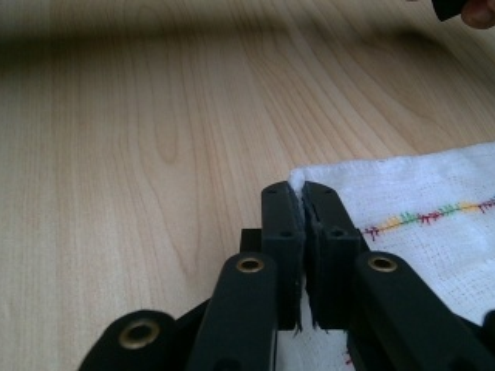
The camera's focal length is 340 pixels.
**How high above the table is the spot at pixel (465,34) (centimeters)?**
0

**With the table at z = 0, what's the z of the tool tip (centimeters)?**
2

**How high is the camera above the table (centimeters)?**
12

